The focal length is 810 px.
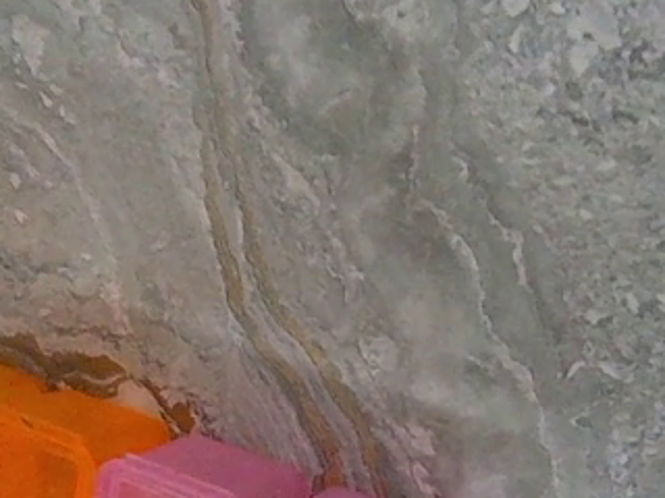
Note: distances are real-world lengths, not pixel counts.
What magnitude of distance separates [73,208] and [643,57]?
0.10 m

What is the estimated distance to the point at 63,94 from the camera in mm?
158

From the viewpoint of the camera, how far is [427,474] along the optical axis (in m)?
0.13

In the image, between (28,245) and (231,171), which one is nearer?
(231,171)

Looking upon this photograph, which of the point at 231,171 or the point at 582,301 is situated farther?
the point at 231,171

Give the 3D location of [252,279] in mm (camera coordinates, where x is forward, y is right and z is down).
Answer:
(142, -13, 5)

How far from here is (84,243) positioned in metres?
0.16

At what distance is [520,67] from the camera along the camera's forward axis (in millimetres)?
120

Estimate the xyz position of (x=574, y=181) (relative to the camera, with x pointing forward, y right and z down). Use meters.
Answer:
(0.117, 0.035, -0.010)

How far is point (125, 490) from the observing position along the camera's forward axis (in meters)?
0.13

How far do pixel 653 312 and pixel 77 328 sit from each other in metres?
0.11

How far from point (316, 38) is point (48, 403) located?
7.9cm

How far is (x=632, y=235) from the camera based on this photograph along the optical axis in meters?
0.11

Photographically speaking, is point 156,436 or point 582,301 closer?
point 582,301

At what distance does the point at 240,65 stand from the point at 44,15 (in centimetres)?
4.3

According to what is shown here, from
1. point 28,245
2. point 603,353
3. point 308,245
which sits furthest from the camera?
point 28,245

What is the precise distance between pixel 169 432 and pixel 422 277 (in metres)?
0.06

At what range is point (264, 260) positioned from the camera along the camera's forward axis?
14.1 centimetres

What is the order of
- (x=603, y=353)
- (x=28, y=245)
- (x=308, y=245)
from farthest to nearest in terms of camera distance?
(x=28, y=245)
(x=308, y=245)
(x=603, y=353)

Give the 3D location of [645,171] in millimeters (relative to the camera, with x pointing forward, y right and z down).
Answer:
(112, 44, -11)

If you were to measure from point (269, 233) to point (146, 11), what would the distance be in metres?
0.04

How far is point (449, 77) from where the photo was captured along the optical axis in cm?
12.5

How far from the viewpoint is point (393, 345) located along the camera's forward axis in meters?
0.13
